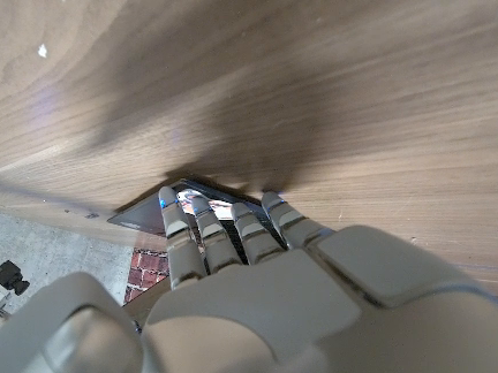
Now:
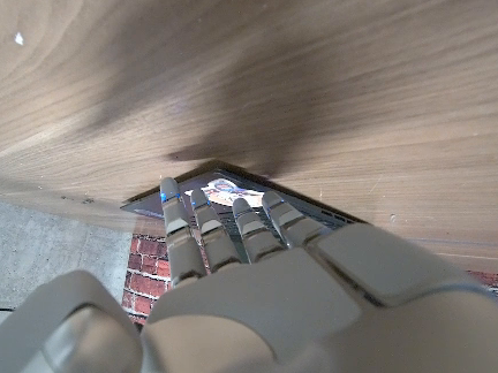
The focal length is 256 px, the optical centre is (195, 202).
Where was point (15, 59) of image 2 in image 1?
[36, 72]
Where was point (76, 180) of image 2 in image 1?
[83, 194]
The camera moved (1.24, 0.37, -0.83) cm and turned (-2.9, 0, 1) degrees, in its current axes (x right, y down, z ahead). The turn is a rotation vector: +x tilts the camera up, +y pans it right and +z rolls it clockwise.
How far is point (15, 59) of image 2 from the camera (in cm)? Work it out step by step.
Match in image 1: (36, 72)
Lens distortion: small, but non-square pixels can throw off triangulation
Estimated depth ≈ 12.5 cm
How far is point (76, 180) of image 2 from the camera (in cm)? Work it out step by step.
Match in image 1: (83, 194)
Lens distortion: small
With the camera's turn undone = (83, 194) rotated by (2.9, 0, -1) degrees = (82, 183)
Parallax in x = 82 − 76 = 6 px, too small to triangulate
Estimated depth ≈ 35.1 cm
